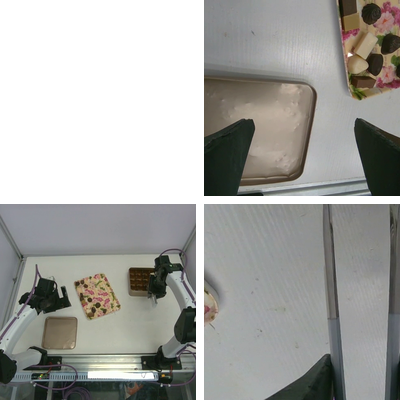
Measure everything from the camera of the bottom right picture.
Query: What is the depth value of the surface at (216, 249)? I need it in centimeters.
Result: 27.8 centimeters
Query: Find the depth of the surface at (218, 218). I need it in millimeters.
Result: 263 millimeters
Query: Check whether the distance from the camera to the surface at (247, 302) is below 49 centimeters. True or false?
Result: true
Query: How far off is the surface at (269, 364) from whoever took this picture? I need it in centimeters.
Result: 34.1 centimeters
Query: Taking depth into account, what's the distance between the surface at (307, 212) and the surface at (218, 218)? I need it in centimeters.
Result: 7.9 centimeters
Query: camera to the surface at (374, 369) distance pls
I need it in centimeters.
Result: 30.6 centimeters
